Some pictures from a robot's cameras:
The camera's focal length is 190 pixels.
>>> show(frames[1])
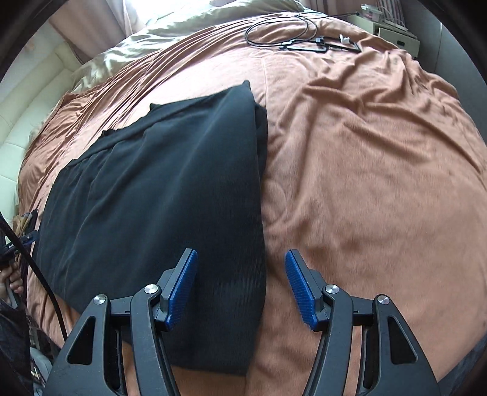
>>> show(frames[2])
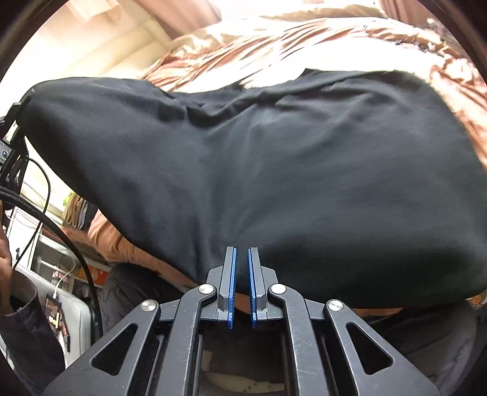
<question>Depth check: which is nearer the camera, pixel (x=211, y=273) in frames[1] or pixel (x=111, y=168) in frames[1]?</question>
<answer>Pretty sure it's pixel (x=211, y=273) in frames[1].</answer>
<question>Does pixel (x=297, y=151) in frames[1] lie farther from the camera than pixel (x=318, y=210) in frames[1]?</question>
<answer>yes</answer>
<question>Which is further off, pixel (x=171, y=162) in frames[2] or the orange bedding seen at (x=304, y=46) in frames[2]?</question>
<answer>The orange bedding seen at (x=304, y=46) in frames[2].</answer>
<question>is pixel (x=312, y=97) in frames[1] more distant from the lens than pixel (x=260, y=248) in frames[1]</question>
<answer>yes</answer>
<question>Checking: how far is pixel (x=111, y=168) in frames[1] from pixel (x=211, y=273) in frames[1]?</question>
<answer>About 21.2 cm.</answer>
